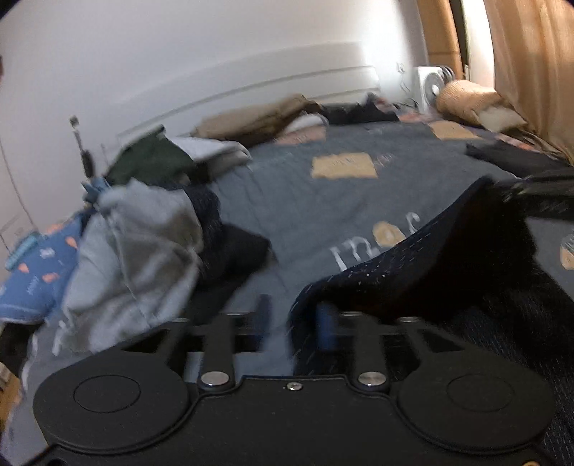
- Is it more than 20cm from the camera to the point at (153,253)?
- yes
- Checking: how far is the point at (125,194) from my camera right now?
- Somewhere near 33.0cm.
- From this vantage point, how far off is the point at (338,184)?
- Close to 66.2cm.
- If you measured straight from the point at (338,184) to the point at (153,253) with a ruler, what would you get?
- Approximately 47.2cm.
